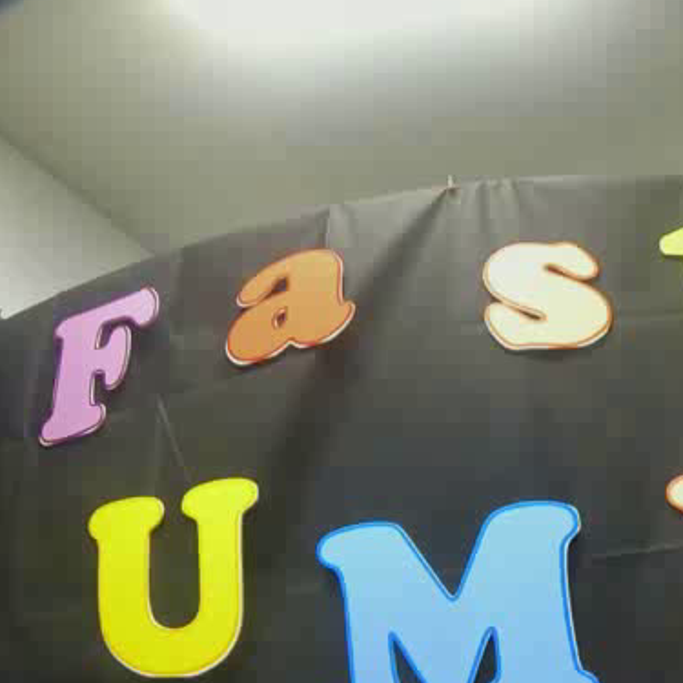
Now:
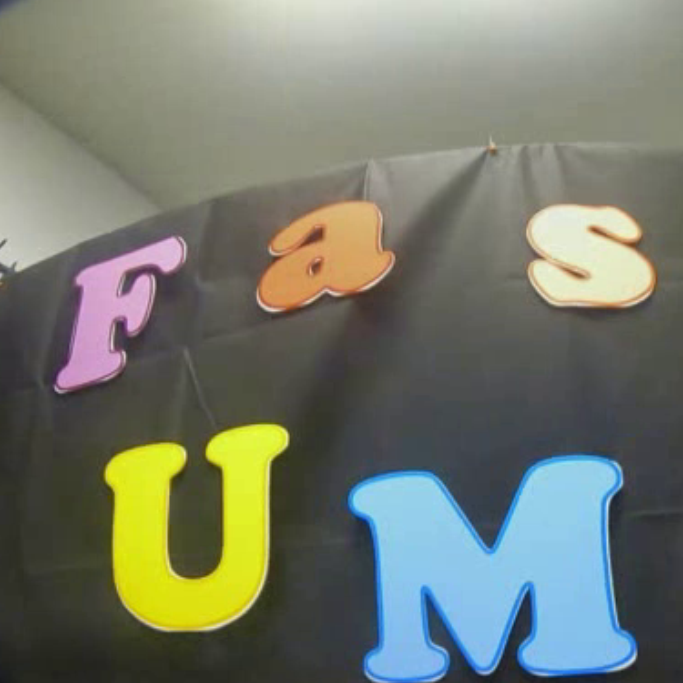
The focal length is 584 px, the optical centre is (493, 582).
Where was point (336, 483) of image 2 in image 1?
[305, 534]
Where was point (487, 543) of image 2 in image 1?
[450, 590]
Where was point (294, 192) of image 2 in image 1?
[260, 239]
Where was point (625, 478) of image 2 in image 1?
[584, 521]
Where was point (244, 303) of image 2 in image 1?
[214, 356]
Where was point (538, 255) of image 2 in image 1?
[494, 298]
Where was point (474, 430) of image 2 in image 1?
[436, 478]
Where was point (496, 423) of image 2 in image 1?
[457, 470]
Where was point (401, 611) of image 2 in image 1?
[371, 656]
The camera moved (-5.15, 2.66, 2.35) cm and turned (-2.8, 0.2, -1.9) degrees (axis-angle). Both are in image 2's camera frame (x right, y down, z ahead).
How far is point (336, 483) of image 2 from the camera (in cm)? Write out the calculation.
Same point in image 1: (305, 534)
Lens distortion: too large to triangulate
Depth ≈ 75.3 cm
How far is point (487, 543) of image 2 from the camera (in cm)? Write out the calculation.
Same point in image 1: (450, 590)
Lens distortion: small
Without the rotation = (450, 590) rotated by (2.8, -0.2, 1.9) degrees = (448, 560)
Shift in x = 448 − 487 = -39 px
Pixels from centre = 448 − 493 = -45 px
Depth = (focal length × move right − pixels from centre × move ahead) ÷ shift = (584 × (-5.15) − (-45) × 2.35) ÷ (-39) = (-3007.6 − (-105.75)) ÷ (-39) = -2901.85 ÷ (-39) = 74.4 cm
